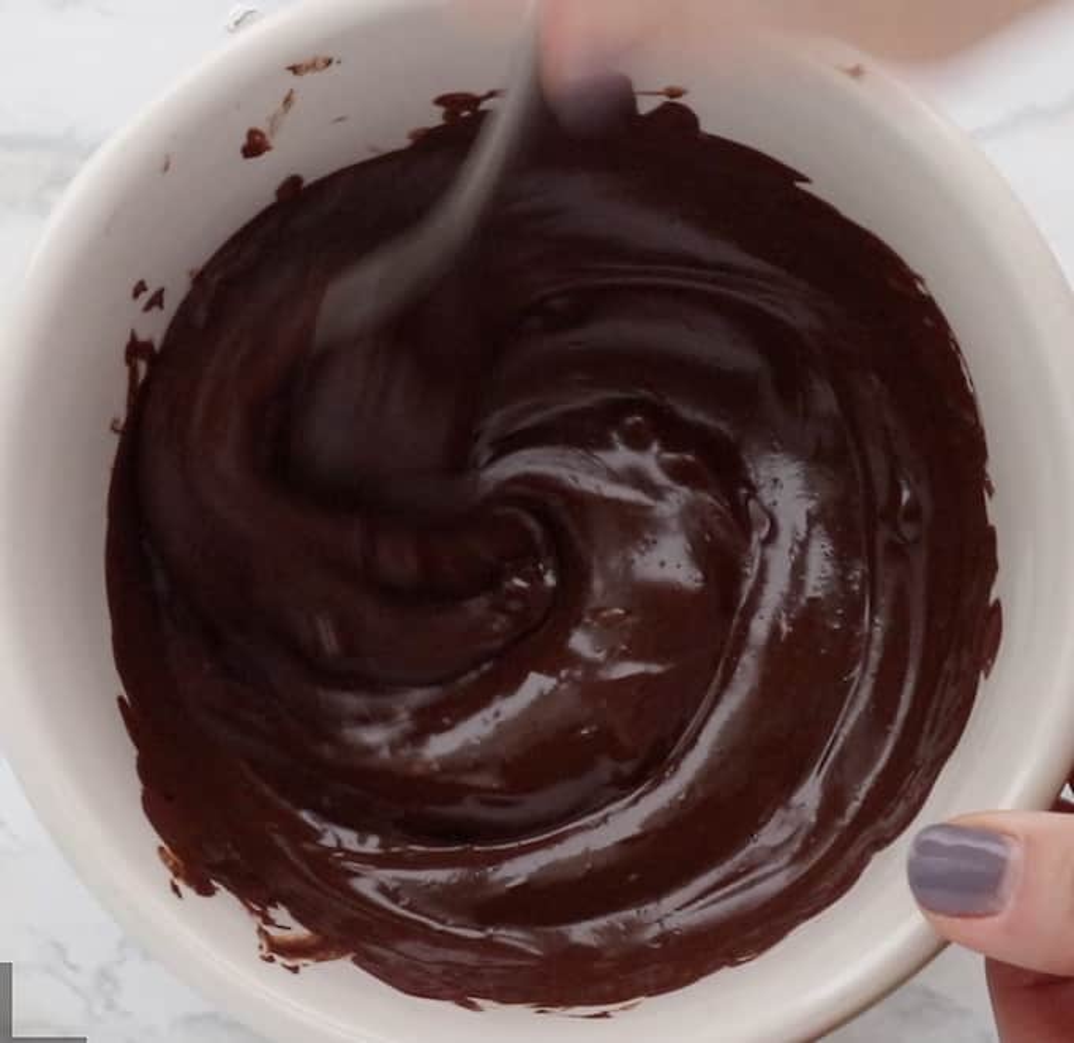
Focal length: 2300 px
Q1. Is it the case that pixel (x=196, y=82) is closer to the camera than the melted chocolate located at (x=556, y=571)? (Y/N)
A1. Y

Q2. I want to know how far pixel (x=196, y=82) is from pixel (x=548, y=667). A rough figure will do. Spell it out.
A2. ten centimetres

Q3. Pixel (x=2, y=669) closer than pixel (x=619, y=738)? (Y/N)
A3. Y

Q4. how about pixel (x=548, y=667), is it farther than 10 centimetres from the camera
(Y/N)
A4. Y

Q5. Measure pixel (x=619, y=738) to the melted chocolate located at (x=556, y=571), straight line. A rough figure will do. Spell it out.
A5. three centimetres

